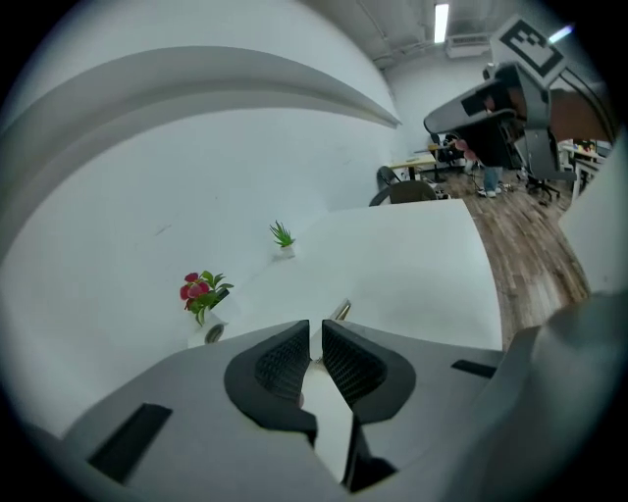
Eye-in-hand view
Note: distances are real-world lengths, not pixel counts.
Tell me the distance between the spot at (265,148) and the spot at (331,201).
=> 0.443m.
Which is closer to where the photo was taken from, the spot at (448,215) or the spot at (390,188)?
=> The spot at (448,215).
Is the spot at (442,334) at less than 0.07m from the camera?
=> No.
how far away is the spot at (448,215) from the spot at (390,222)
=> 0.182m.
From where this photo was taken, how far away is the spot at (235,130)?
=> 0.392m.
